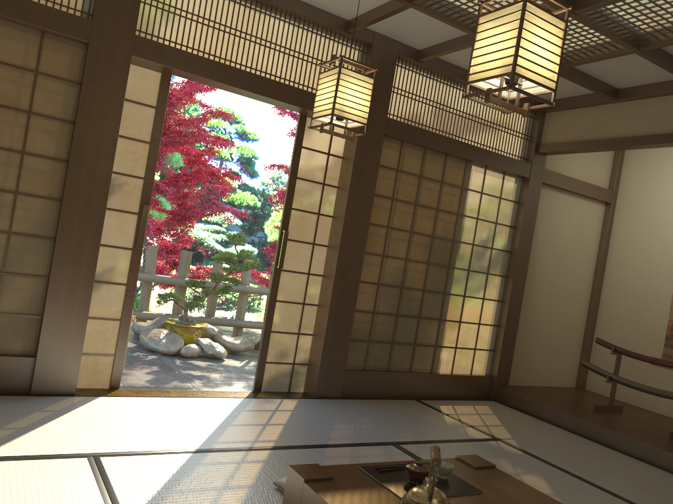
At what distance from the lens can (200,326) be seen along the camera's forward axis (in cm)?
625

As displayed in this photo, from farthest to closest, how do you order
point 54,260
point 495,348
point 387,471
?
point 495,348 > point 54,260 > point 387,471

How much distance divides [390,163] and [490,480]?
307 centimetres

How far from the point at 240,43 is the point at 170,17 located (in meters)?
0.51

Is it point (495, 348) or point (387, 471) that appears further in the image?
point (495, 348)

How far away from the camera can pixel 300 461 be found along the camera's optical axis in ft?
10.6

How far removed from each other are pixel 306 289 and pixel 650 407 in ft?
12.4

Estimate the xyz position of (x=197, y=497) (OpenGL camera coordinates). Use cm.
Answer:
(-62, -110, -261)

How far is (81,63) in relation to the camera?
3691 millimetres

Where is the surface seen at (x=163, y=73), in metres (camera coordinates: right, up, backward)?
(-1.20, 1.24, -4.05)

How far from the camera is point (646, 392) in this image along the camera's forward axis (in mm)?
5104

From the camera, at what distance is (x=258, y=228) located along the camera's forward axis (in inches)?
433

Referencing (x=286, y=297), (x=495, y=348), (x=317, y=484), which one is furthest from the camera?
(x=495, y=348)

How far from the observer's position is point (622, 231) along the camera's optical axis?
6.39 metres

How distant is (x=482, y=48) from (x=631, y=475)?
3.36m

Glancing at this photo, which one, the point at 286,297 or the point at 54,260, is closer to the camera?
the point at 54,260

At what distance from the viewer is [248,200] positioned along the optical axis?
10.9m

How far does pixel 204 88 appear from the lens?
20.1ft

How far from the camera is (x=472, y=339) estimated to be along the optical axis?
5.67 m

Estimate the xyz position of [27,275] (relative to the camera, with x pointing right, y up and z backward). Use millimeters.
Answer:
(-1923, -145, -3633)

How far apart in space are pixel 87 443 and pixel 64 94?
213 cm

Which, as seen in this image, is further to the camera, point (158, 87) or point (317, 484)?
point (158, 87)

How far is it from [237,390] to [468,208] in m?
2.67
